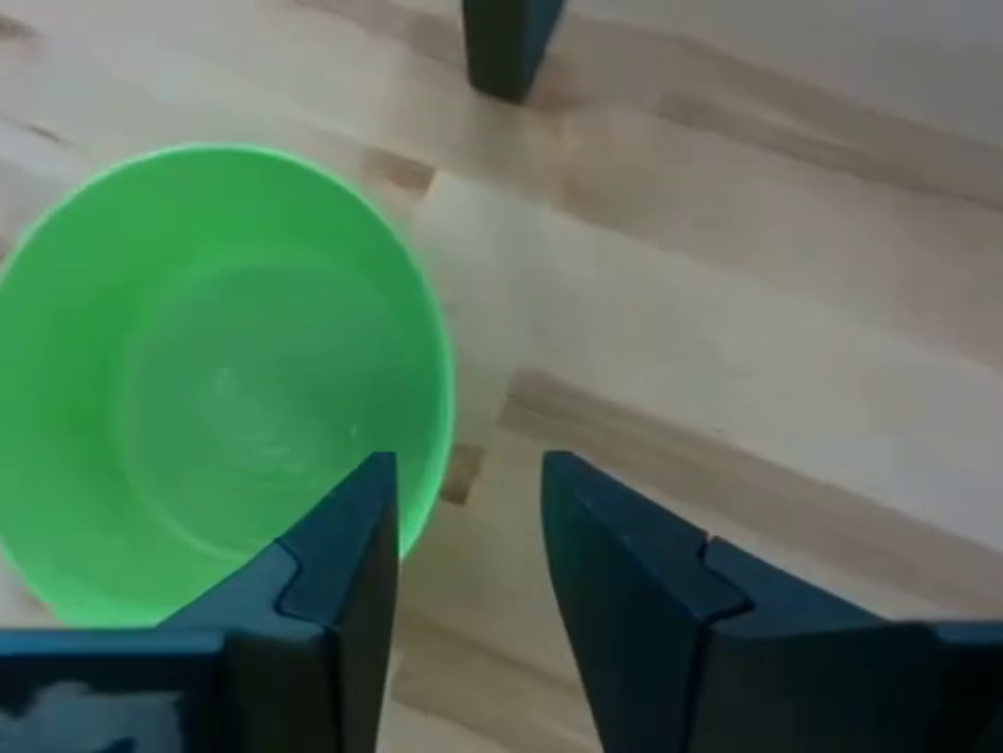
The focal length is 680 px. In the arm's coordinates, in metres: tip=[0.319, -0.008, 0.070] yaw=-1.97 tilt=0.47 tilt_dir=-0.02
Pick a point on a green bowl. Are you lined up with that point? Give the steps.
Green bowl: pixel (207, 377)
Going straight down, the gripper lands at: (510, 461)
Offset right in the image ≈ -0.088 m
Offset up in the image ≈ 0.024 m
Image right, in the arm's axes = (cos(yaw), sin(yaw)) = (cos(-1.97), sin(-1.97)) = (-0.389, -0.921)
Image up, in the arm's axes = (-sin(yaw), cos(yaw)) = (0.921, -0.389)
Move = offset right × image right + offset up × image up = -0.088 × (-0.389, -0.921) + 0.024 × (0.921, -0.389) = (0.056, 0.072) m
Target = tip + move = (0.319, -0.008) + (0.056, 0.072) = (0.375, 0.064) m
Length of the move = √(0.056² + 0.072²) = 0.091 m
Lined up (within 0.02 m)? 0.091 ≥ 0.02, so no
